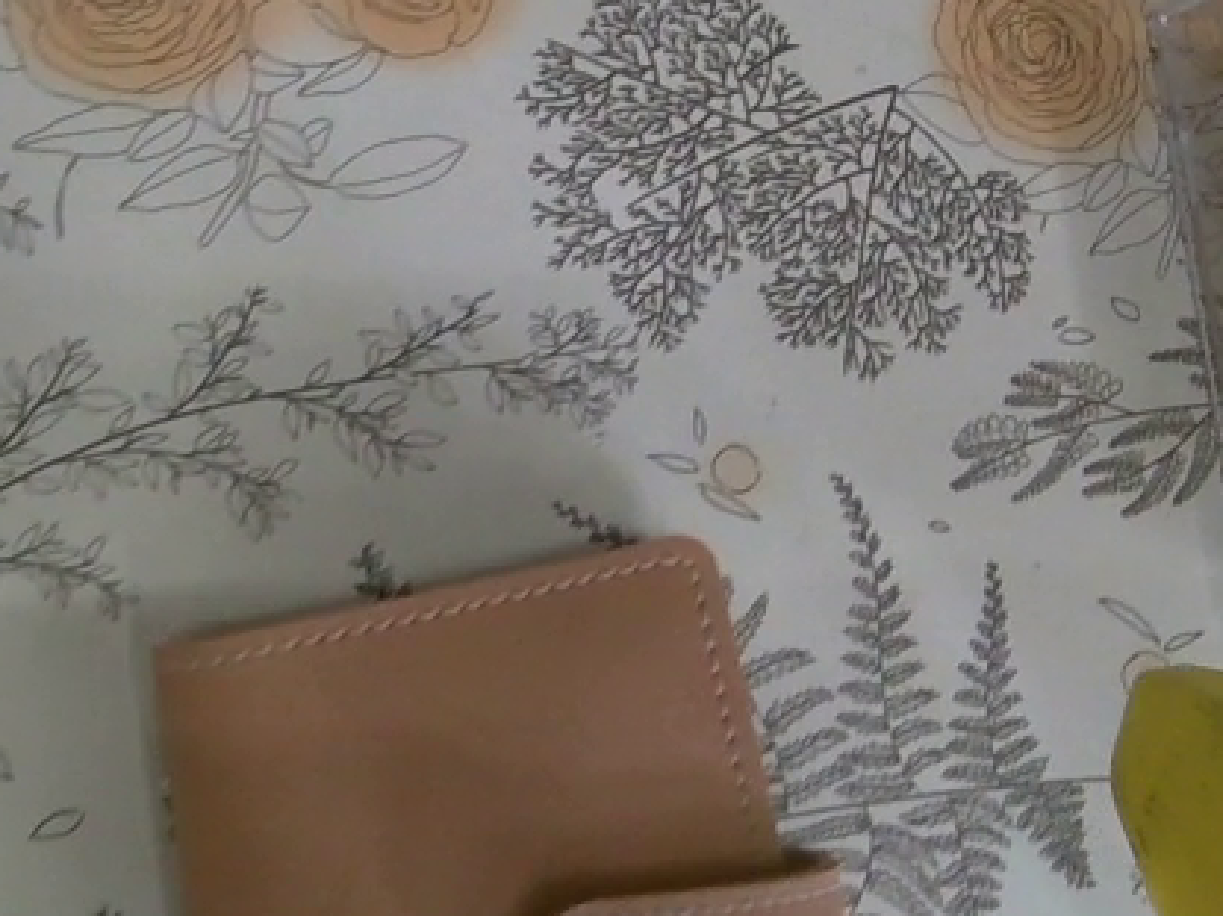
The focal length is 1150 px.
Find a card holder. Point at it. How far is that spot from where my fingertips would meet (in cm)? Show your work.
Where the fingertips would meet: pixel (542, 740), depth ≈ 9.4 cm
Card holder: pixel (455, 805), depth ≈ 14.2 cm
Forward = object depth − fingertip depth = 14.2 − 9.4 = 4.8 cm
Right of the fingertips ≈ -1.0 cm
Down from the fingertips ≈ 2.6 cm
Distance = √(forward² + right² + down²) = √(4.8² + (-1.0)² + 2.6²) = 5.5 cm
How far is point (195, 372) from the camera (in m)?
0.164
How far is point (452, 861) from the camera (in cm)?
14.1
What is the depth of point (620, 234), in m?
0.176
